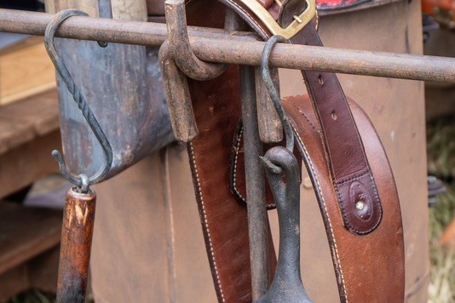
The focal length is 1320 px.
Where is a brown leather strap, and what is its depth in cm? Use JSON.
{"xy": [342, 146], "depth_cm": 111.7}
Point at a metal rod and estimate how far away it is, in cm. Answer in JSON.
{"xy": [255, 186], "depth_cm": 113.6}
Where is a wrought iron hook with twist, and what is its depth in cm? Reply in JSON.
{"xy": [81, 105], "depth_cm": 113.5}
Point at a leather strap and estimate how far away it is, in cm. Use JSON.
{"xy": [349, 249], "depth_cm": 111.5}
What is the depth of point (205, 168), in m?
1.186
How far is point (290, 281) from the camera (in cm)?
105.7
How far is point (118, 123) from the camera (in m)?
1.318
